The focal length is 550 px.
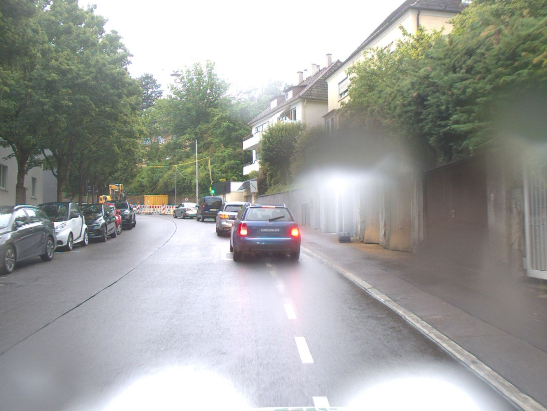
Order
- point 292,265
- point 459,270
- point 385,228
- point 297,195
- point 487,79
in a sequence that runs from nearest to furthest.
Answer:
point 487,79, point 459,270, point 292,265, point 385,228, point 297,195

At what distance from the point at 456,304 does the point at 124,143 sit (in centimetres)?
2768

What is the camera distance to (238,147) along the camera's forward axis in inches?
2788

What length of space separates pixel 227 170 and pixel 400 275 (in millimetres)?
57761

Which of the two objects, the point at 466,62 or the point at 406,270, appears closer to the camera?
the point at 466,62

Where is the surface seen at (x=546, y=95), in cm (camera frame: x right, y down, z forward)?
(403, -155, 803)

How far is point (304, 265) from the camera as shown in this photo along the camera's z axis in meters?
13.5

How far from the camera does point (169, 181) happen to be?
72894 millimetres

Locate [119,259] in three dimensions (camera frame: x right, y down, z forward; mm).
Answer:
(-4106, 1369, 14858)

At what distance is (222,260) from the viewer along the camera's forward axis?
14.5 metres

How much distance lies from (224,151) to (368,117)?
53343 millimetres

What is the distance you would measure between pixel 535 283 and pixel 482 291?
979mm

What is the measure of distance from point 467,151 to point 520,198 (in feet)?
4.15

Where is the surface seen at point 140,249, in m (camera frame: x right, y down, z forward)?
(-4.23, 1.32, 17.65)

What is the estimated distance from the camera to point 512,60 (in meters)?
8.59

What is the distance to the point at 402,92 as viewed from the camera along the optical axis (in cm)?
1150

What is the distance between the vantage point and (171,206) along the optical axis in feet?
212

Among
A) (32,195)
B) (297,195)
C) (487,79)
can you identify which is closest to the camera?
(487,79)

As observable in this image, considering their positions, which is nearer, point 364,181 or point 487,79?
point 487,79

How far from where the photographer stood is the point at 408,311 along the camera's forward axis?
306 inches

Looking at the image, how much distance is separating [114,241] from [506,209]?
16.6 m

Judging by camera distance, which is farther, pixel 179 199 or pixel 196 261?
pixel 179 199

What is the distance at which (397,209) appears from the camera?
16618 millimetres
